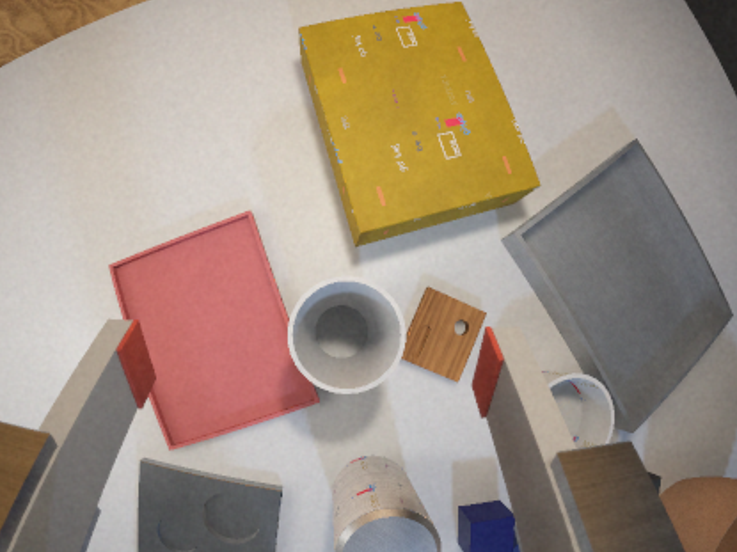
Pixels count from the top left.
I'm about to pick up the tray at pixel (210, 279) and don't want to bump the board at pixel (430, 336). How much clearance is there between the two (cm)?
7

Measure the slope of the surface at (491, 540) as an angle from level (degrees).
0

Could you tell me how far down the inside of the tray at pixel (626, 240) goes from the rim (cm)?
3

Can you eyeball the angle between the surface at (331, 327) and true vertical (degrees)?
90

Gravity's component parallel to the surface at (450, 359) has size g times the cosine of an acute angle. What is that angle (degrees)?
90

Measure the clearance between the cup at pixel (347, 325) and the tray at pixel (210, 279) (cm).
1

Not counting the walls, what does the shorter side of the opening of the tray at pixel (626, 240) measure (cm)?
17

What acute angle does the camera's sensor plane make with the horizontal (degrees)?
8

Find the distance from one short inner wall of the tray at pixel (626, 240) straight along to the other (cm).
21

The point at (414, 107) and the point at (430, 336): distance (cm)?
18

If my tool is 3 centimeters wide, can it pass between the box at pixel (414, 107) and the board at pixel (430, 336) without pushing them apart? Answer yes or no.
Yes.

